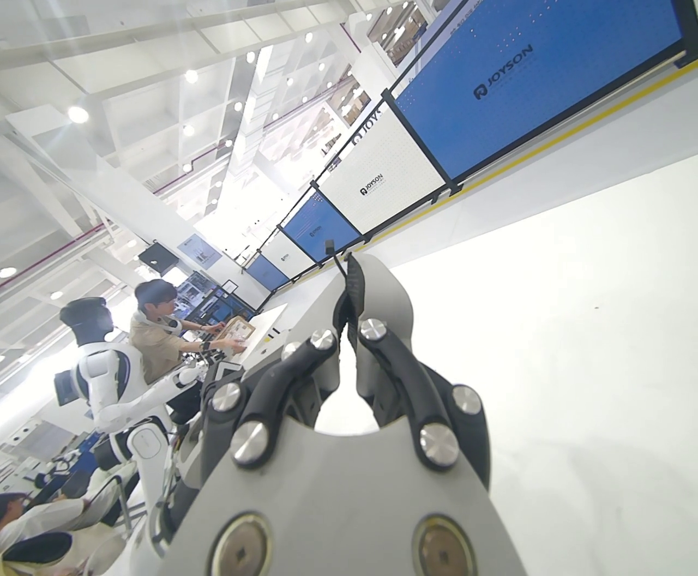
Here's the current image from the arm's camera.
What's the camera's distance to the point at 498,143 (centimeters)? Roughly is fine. about 200 cm
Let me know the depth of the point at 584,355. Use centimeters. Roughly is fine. about 25 cm
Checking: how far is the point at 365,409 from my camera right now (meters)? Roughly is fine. about 0.41 m
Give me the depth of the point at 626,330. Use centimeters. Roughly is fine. about 24 cm
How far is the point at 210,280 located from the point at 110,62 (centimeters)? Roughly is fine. about 445 cm
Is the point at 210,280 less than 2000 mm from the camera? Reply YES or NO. NO
